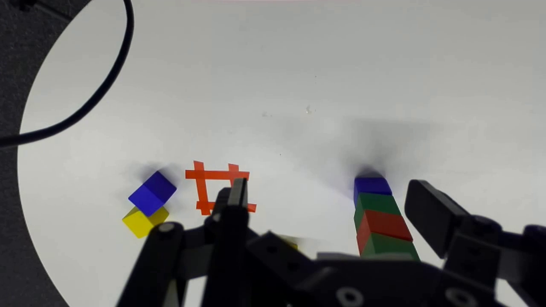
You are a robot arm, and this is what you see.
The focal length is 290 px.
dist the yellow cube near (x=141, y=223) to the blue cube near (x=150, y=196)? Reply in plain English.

About 66 millimetres apart.

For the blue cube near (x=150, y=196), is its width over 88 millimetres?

No.

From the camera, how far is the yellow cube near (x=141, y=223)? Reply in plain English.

Roughly 528 millimetres from the viewpoint.

